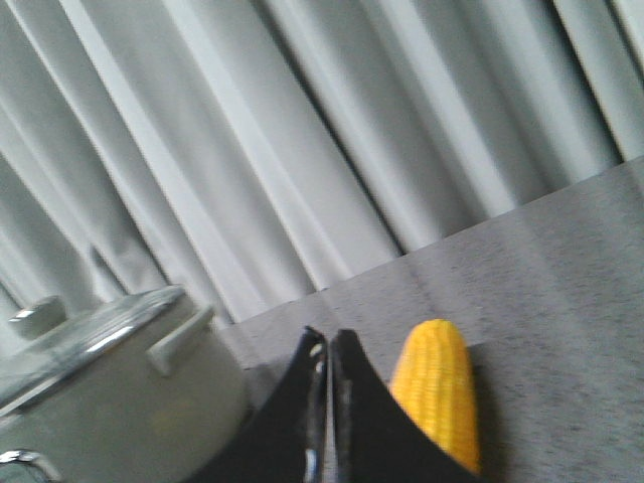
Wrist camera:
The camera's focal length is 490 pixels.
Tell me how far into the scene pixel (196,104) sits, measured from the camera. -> I'd say 77.6cm.
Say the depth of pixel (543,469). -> The camera is 24.5cm from pixel (543,469).
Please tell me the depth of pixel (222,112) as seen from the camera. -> About 75.9cm.
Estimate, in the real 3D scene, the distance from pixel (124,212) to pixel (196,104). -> Close to 27.1cm.
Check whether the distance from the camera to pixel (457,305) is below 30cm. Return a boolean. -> false
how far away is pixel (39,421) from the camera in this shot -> Maybe 34.5cm.
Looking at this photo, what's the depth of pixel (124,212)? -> Approximately 91.0cm.
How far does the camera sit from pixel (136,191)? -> Roughly 83.0cm.
